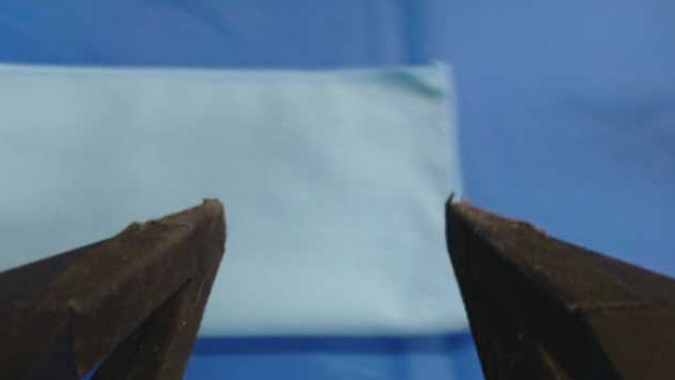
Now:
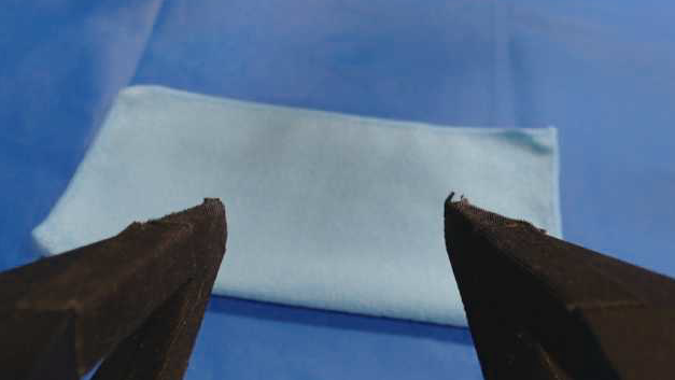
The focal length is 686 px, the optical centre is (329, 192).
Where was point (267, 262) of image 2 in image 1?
hidden
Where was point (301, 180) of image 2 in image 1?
[145, 170]
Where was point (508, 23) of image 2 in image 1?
out of view
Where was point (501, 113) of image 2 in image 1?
[384, 40]
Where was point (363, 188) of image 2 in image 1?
[221, 173]
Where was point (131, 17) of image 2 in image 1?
out of view
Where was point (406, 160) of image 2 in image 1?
[271, 125]
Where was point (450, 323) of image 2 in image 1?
[334, 341]
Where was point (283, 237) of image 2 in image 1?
hidden
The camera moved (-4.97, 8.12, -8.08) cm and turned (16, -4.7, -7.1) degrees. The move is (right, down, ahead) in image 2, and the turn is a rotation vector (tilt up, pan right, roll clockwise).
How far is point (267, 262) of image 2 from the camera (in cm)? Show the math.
Same point in image 1: hidden, so can't triangulate
Depth by eye: about 37.6 cm
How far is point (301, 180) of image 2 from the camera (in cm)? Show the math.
Same point in image 1: (145, 170)
Lens distortion: small
Without the rotation = (145, 170) rotated by (-16, 4.7, 7.1) degrees = (193, 344)
Shift in y = 344 - 180 = 164 px
Pixels from centre = 344 - 192 = 152 px
Depth = (focal length * move down - pixels from centre * move ahead) / shift = (686 * 8.12 - 152 * (-8.08)) / 164 = (5570.32 - (-1228.16)) / 164 = 6798.48 / 164 = 41.5 cm
